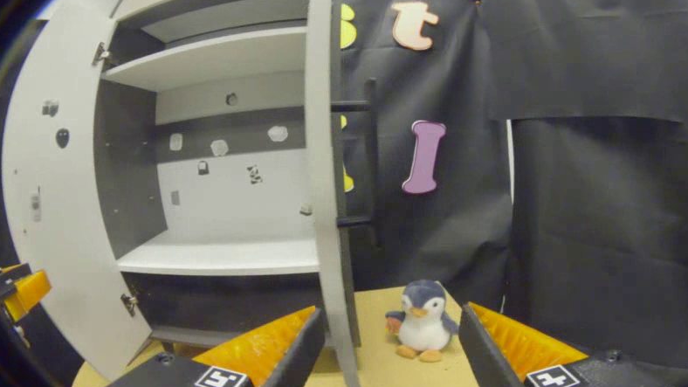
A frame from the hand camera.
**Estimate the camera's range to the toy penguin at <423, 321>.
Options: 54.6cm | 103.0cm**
54.6cm

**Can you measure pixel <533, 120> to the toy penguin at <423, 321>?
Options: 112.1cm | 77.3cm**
77.3cm

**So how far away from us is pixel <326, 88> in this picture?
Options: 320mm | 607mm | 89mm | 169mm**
169mm

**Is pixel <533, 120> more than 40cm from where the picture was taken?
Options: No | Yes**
Yes

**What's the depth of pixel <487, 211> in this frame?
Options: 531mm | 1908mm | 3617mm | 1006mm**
1006mm

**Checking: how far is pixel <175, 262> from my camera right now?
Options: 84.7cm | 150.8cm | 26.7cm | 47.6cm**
47.6cm

